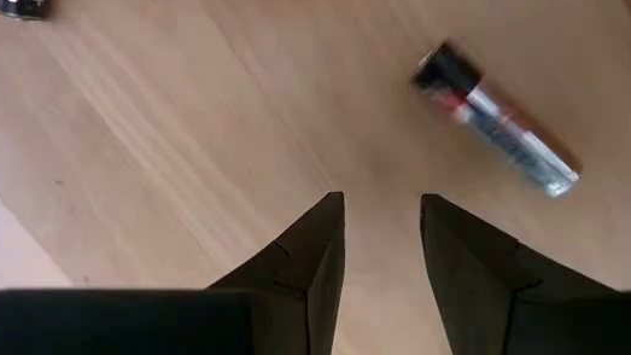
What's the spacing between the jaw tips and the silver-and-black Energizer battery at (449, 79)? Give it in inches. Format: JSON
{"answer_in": 1.5}
